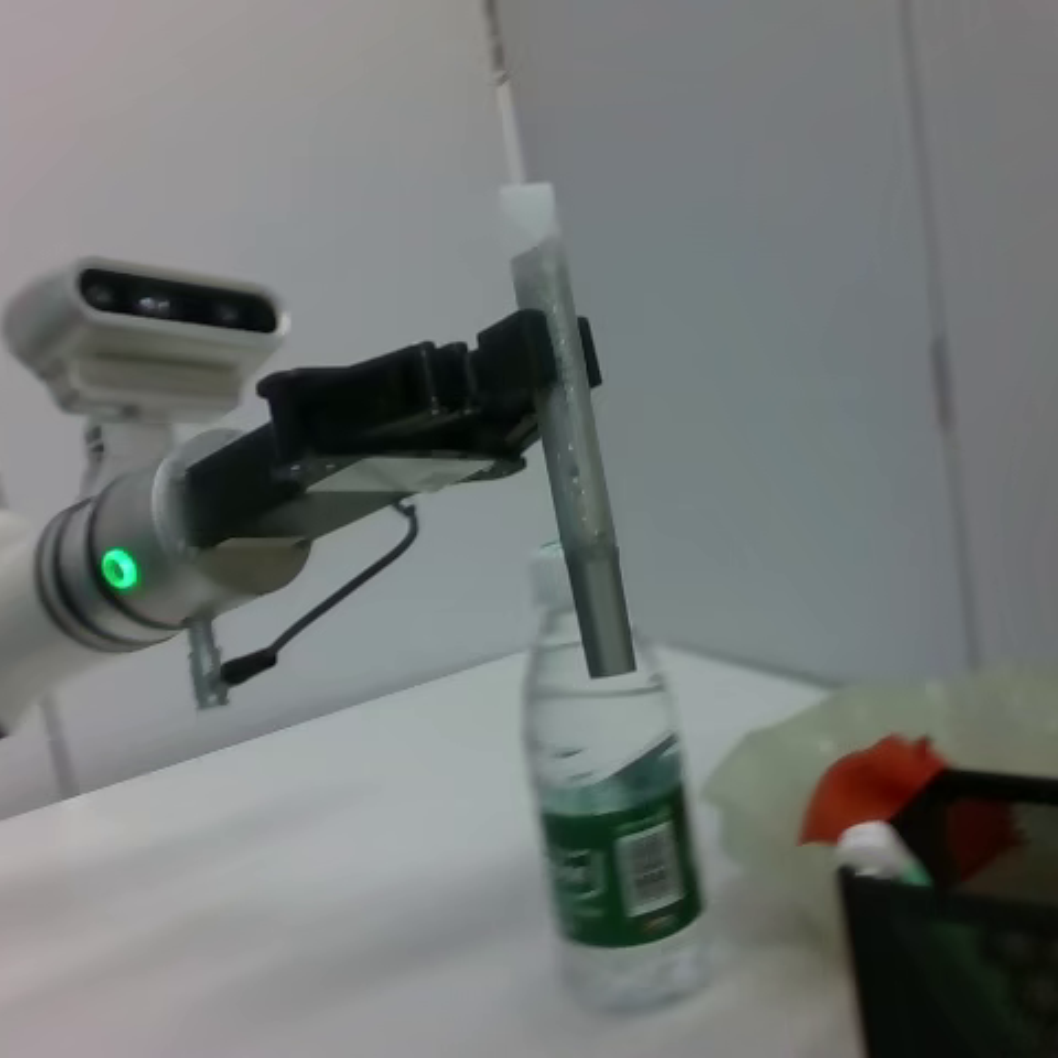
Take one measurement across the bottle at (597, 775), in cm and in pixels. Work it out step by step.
Physical span: about 5.7 cm
Endpoints: (534, 786), (682, 762)
Span in pixels = sqrt((682 - 534)^2 + (786 - 762)^2) = 150 px
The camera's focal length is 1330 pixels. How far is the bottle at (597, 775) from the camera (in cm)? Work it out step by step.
Distance from the camera = focal length * physical span / span in pixels = 1330 * 5.7 / 150 = 50.5 cm
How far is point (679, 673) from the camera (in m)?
0.940
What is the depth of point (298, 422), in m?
0.389
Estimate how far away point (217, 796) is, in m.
0.858
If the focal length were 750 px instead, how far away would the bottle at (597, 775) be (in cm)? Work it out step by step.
Distance from the camera = focal length * physical span / span in pixels = 750 * 5.7 / 150 = 28.5 cm
